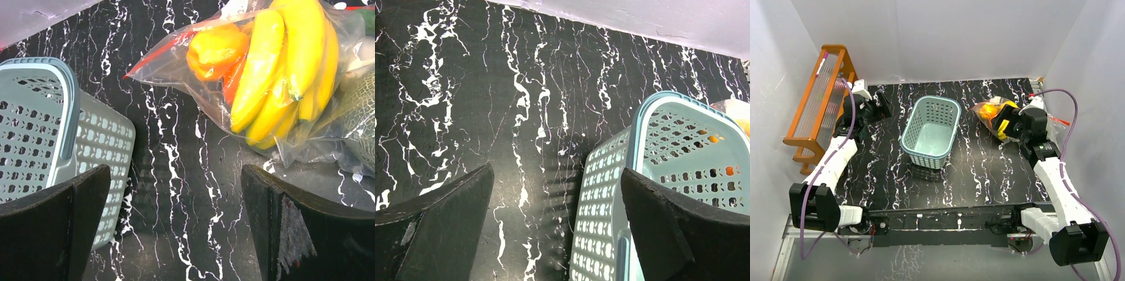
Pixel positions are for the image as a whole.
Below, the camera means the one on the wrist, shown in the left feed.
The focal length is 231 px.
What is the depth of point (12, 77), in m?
0.34
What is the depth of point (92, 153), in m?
0.31
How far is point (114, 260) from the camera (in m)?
0.40
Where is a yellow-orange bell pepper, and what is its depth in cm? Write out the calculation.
Pixel: (217, 46)
Edge pixels: (192, 71), (237, 28)
Size in the image = sqrt((237 - 192)**2 + (71 - 28)**2) = 62 px
Actual size ~ 7.6 cm
Distance from the camera = focal length * actual size / size in the image = 231 * 7.6 / 62 = 28.3 cm
